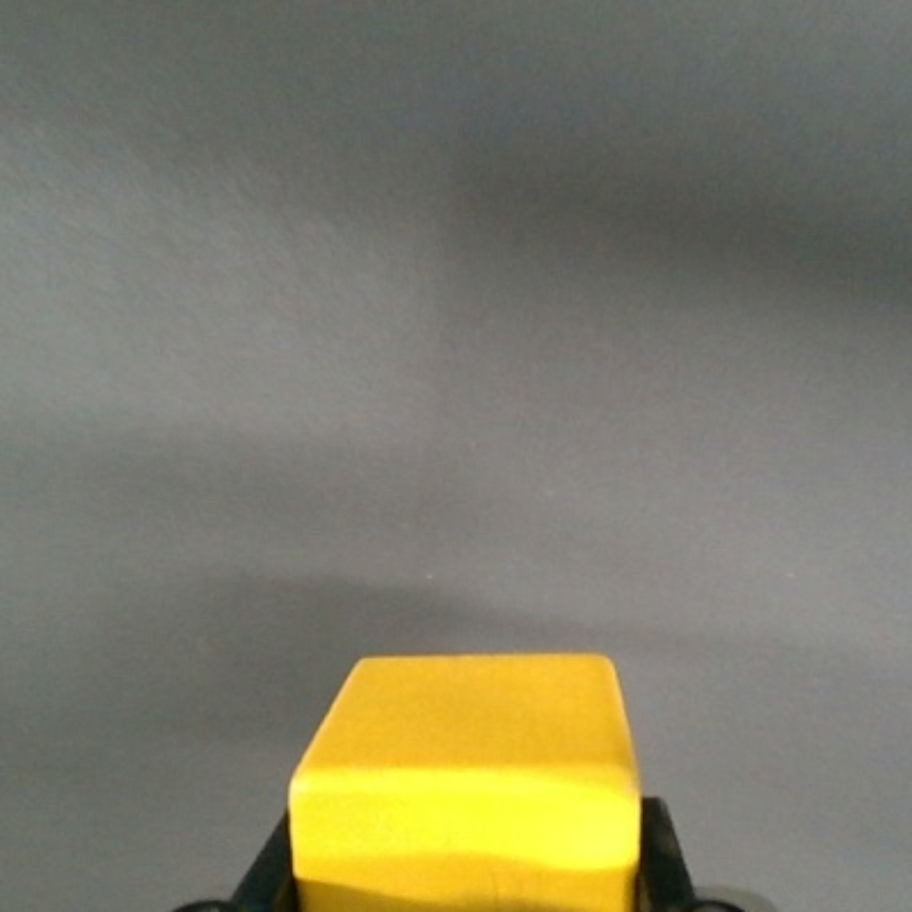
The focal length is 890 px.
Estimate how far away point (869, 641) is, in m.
0.303
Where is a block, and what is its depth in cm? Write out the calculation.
Pixel: (462, 885)
Opposite edges: (291, 862), (638, 862)
Size in the image = 638 - 291 = 347 px
Real size ≈ 4.9 cm
Distance = focal length · real size / size in the image = 890 · 4.9 / 347 = 12.6 cm
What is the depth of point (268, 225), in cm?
27.3
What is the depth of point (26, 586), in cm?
29.6
